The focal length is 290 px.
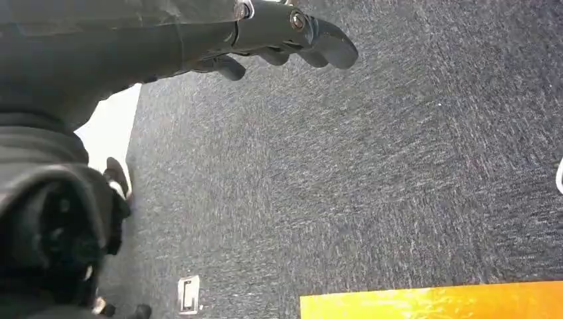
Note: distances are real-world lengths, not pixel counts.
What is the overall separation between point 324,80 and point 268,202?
1.164 feet

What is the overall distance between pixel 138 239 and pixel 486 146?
135.8 cm

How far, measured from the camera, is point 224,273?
83.0 cm

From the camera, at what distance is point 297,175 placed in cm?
72.1

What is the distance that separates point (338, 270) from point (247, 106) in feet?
1.932

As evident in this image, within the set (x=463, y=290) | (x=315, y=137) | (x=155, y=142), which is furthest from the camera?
(x=155, y=142)

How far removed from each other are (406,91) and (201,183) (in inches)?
29.37

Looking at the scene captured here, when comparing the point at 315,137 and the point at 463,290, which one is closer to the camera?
the point at 463,290

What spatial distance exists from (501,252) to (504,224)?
0.042 m

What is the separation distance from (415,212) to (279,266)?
353 millimetres

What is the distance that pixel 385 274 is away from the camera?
0.520 meters

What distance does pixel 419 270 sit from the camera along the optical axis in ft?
1.588

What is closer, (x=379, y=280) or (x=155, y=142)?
(x=379, y=280)

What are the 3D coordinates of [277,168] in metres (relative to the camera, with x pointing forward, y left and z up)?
(0.776, 0.024, -0.020)

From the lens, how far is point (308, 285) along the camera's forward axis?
2.055 feet

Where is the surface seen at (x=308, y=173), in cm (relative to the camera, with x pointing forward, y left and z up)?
(69.8, -5.3, -3.0)

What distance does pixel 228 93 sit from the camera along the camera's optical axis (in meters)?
1.040

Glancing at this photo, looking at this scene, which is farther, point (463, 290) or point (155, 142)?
point (155, 142)

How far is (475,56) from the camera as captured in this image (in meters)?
0.505

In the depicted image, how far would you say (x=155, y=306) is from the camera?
1058 mm

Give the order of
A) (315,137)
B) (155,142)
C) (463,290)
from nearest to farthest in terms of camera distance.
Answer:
(463,290)
(315,137)
(155,142)

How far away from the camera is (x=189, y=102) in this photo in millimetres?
1253

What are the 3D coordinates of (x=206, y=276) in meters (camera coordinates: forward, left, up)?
(0.883, 0.248, -0.361)
